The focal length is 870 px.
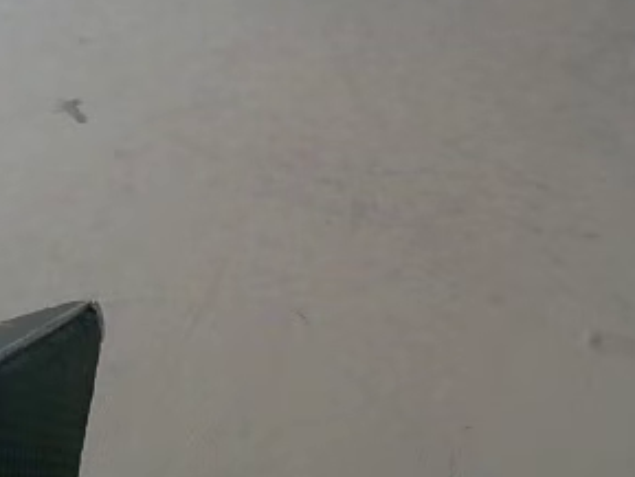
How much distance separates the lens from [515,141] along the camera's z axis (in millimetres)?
235

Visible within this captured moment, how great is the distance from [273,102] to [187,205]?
0.156ft

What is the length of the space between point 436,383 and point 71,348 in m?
0.09

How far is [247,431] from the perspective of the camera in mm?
144

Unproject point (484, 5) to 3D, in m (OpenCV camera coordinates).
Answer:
(0.056, -0.078, 0.295)

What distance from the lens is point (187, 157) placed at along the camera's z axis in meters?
0.19

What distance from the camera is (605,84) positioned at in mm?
275

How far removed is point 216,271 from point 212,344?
0.02 metres

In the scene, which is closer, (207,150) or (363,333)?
(363,333)

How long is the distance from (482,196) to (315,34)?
0.236 feet

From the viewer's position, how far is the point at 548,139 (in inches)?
9.48

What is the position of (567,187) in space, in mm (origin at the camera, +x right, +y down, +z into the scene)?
(65, -13, 225)

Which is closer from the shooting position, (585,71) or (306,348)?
(306,348)

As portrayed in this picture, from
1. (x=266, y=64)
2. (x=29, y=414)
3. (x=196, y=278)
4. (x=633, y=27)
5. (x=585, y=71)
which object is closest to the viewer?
(x=29, y=414)

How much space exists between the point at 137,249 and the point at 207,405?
0.124ft

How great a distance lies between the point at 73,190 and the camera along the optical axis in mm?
175

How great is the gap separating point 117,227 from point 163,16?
8.4 cm

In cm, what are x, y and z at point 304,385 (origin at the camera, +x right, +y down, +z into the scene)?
(-0.2, 2.6, 15.4)

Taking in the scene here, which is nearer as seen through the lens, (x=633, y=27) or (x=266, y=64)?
(x=266, y=64)

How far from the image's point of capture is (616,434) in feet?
0.54

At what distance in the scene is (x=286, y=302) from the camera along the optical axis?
0.17 m

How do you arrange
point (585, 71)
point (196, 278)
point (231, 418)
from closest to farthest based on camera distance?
1. point (231, 418)
2. point (196, 278)
3. point (585, 71)

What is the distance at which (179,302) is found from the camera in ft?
0.53
